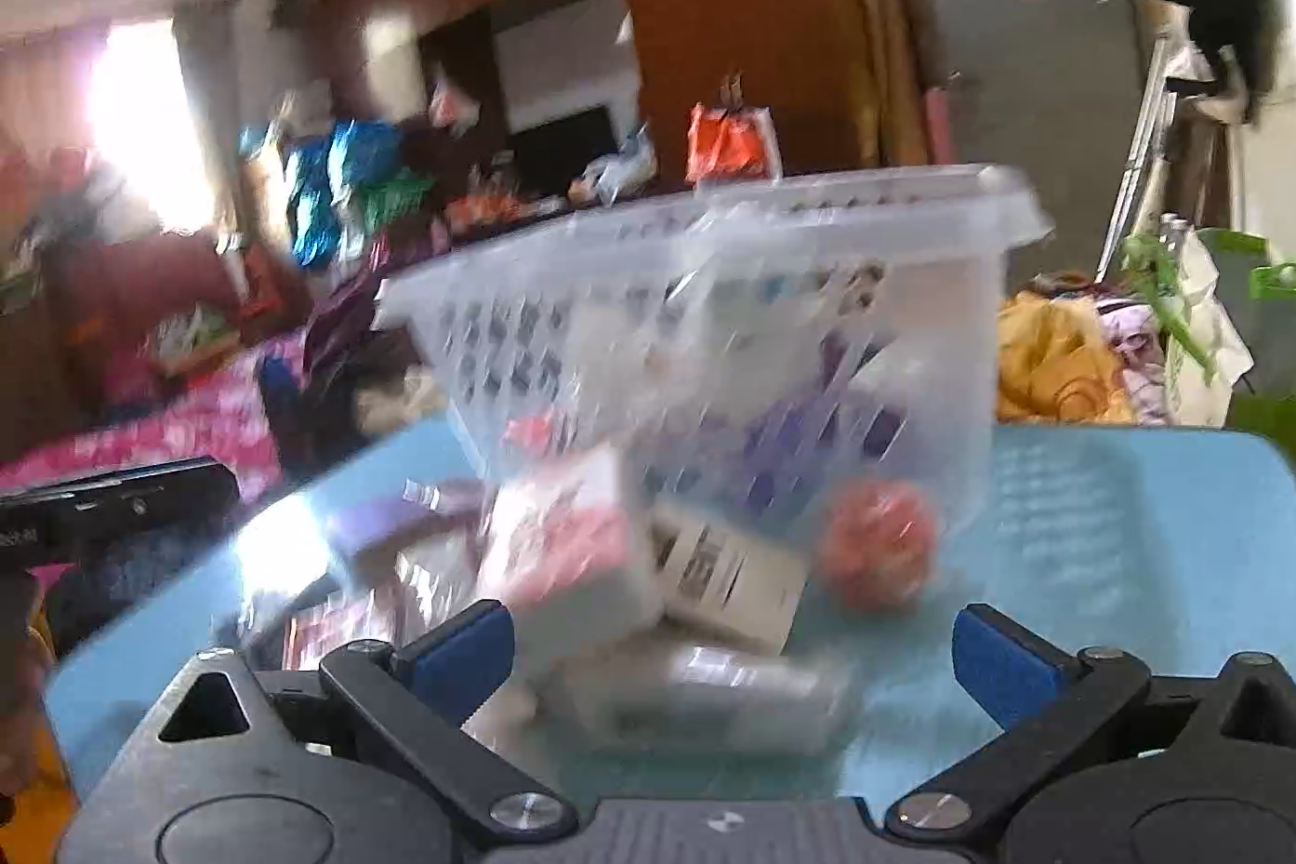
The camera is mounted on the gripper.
Which way should the gripper drift, right or left, to bump into the red ball?
Answer: right
If the robot grabbed at the view's centre and missed the red ball, on which side of the red ball did that attempt land, right or left?
Answer: left
